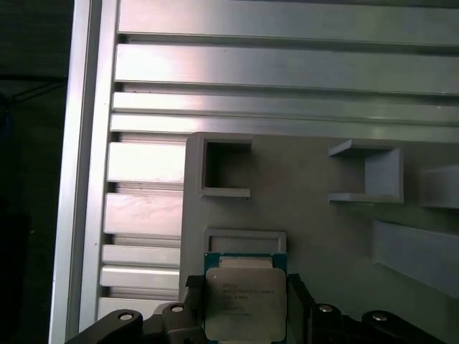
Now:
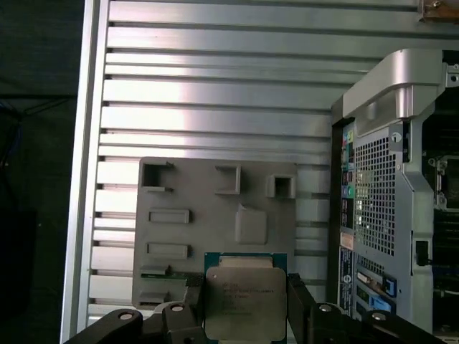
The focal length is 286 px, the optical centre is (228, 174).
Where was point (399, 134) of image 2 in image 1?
out of view
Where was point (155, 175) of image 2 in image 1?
[216, 167]
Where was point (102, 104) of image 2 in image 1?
[116, 41]
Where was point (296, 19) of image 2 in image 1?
out of view
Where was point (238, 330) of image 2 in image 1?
moved
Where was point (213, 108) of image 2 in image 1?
[315, 47]
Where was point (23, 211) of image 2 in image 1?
[13, 215]
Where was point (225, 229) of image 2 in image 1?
[347, 266]
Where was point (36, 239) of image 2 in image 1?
[28, 247]
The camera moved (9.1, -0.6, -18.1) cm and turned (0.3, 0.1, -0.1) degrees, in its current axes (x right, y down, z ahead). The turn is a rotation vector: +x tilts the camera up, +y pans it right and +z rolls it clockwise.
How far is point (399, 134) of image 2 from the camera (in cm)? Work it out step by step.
Same point in image 1: out of view, so can't triangulate
Depth by eye ≈ 24.5 cm
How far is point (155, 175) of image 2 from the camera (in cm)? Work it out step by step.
Same point in image 1: (216, 167)
Lens distortion: small
With the camera's turn undone = (216, 167) rotated by (-0.3, -0.1, 0.1) degrees = (216, 168)
Parallax in x = 216 − 155 = 61 px
Pixels from centre = 216 − 228 = -12 px
Depth = (focal length × move right − pixels from centre × move ahead) ÷ parallax = (286 × 9.1 − (-12) × (-18.1)) ÷ 61 = (2602.6 − 217.2) ÷ 61 = 2385.4 ÷ 61 = 39.1 cm
